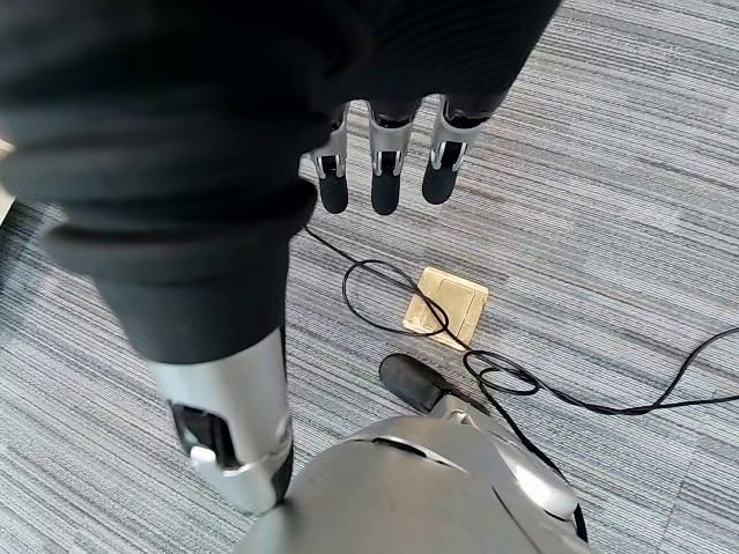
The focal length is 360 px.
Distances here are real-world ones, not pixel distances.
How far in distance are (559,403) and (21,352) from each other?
3.157ft

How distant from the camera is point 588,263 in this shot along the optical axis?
1.971 feet

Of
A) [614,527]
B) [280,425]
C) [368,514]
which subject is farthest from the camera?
[614,527]

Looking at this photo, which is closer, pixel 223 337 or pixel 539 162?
pixel 223 337

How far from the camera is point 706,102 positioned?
629mm

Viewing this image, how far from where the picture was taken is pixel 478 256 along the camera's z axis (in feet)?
2.030

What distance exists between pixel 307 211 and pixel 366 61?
2.9 cm

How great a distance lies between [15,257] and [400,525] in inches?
36.18

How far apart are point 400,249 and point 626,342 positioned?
1.232ft

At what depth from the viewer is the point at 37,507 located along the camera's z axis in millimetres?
604

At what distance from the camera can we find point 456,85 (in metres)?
0.086

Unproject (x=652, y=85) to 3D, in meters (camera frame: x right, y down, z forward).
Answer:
(0.468, -0.317, 0.642)

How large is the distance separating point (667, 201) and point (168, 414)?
88.7cm

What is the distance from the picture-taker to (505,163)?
25.22 inches

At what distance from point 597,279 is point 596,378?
0.507ft

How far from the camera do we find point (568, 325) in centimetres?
58.8

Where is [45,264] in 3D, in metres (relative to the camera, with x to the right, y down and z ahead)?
(-0.631, -0.025, 0.685)

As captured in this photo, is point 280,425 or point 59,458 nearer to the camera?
point 280,425

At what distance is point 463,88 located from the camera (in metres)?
0.088

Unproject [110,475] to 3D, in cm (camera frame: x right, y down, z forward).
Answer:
(-44.9, 34.5, 59.7)

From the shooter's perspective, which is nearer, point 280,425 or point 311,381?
point 280,425

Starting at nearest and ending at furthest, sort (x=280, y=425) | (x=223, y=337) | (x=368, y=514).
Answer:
(x=223, y=337)
(x=280, y=425)
(x=368, y=514)

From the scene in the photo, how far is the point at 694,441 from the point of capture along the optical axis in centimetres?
54.9
